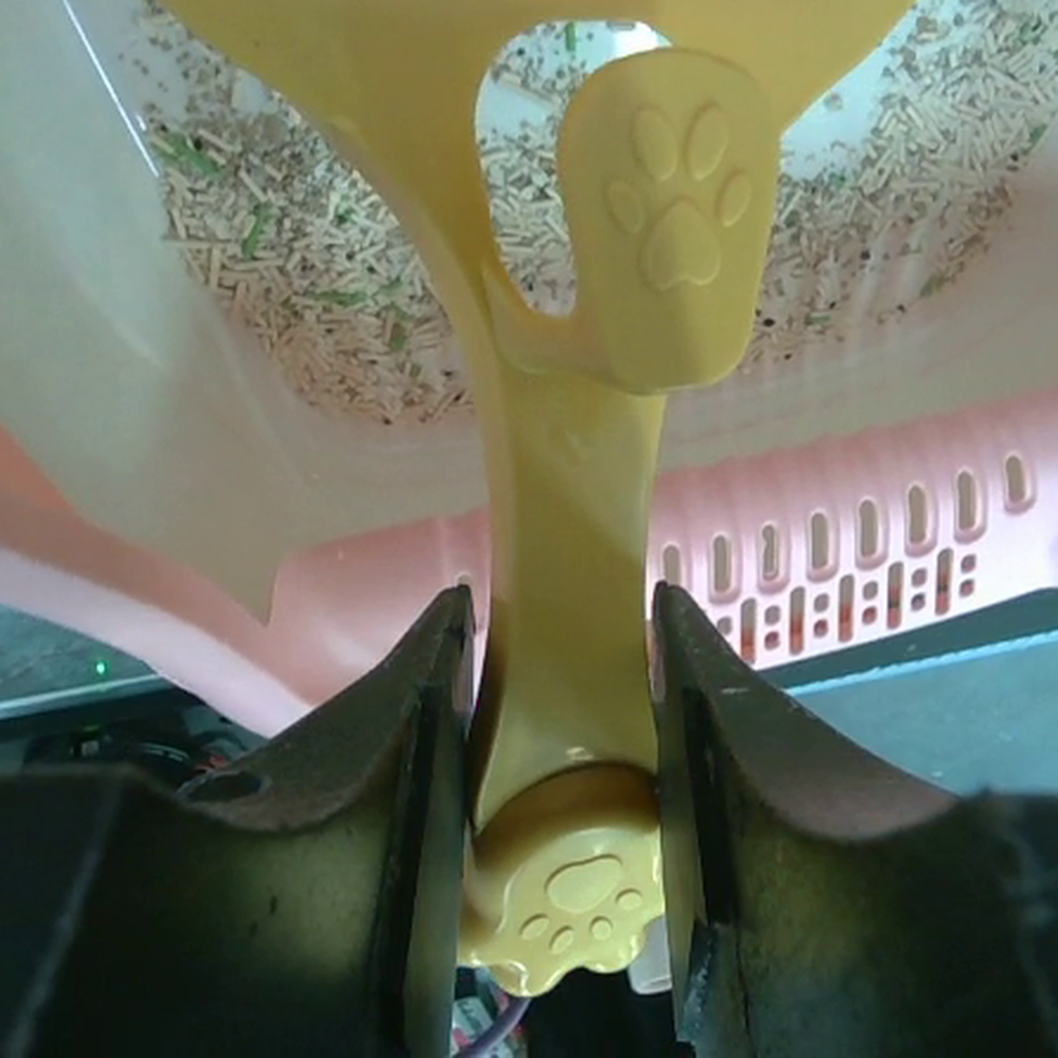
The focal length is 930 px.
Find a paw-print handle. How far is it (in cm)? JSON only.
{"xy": [668, 133], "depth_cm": 7.9}
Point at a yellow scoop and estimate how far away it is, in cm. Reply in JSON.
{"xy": [372, 22], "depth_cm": 8.2}
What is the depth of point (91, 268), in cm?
20.3
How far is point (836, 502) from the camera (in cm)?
21.7
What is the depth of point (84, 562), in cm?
11.9
